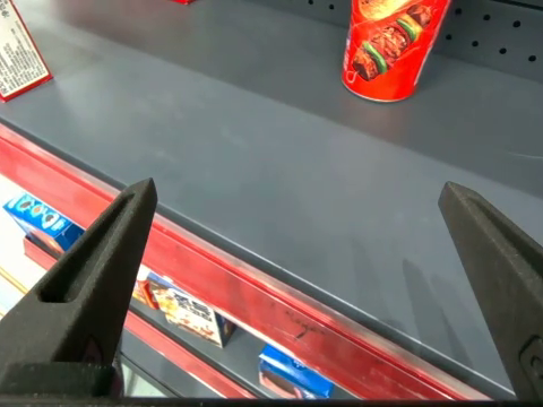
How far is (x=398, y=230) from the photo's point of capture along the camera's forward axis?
0.800 feet

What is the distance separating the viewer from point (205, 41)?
15.63 inches

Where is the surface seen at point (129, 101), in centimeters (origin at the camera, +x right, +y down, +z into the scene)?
(-12.7, -9.2, 33.0)

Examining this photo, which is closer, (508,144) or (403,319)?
(403,319)

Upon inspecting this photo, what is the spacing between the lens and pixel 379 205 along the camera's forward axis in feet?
0.847

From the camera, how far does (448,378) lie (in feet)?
0.582

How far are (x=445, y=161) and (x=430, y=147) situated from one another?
1.7cm

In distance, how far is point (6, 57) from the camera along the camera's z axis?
312 millimetres

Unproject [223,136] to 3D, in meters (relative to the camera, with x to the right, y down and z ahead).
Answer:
(-0.039, -0.055, 0.301)

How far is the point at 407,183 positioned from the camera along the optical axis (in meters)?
0.271

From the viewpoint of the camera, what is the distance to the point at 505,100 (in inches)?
13.30

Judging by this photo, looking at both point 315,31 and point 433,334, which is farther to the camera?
point 315,31

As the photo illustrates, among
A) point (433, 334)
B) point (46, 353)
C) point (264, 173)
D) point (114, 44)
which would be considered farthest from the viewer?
point (114, 44)

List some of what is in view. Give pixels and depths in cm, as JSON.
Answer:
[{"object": "grey shelf board", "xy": [287, 147], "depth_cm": 29.4}, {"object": "can", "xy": [389, 45], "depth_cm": 29.8}]

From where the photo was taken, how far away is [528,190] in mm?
269

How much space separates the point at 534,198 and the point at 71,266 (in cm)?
29.8

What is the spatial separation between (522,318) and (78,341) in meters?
0.095

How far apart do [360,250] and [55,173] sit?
23.7 centimetres
